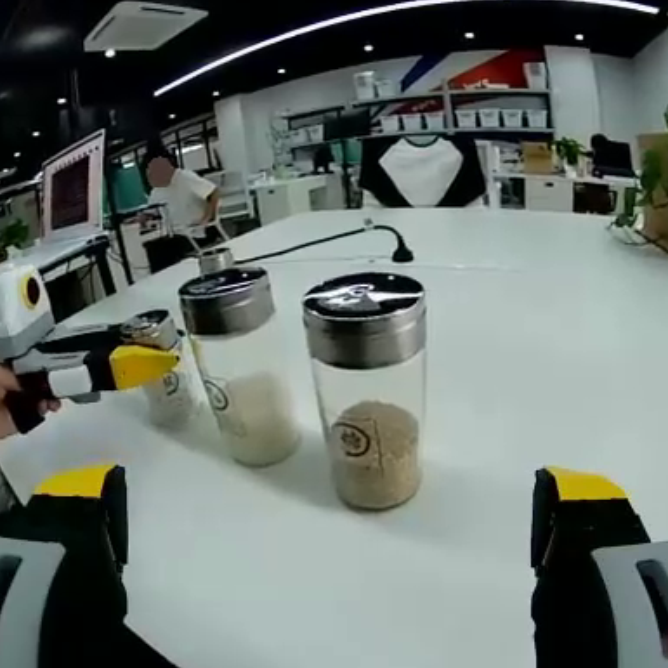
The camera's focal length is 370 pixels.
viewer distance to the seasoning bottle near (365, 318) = 14.0 centimeters
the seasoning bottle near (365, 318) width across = 4.8 centimeters
